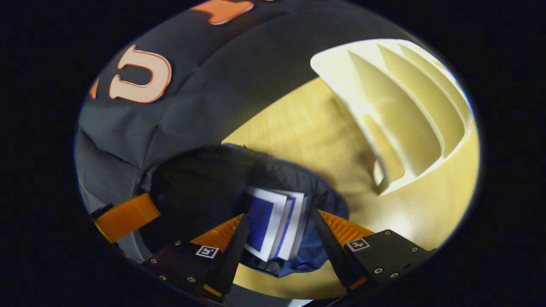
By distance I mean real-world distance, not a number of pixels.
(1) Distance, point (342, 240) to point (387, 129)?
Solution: approximately 28.0cm
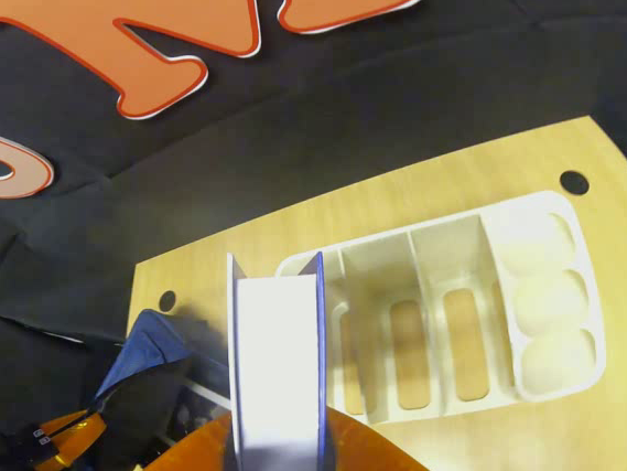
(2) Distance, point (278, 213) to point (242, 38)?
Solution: approximately 47.6cm
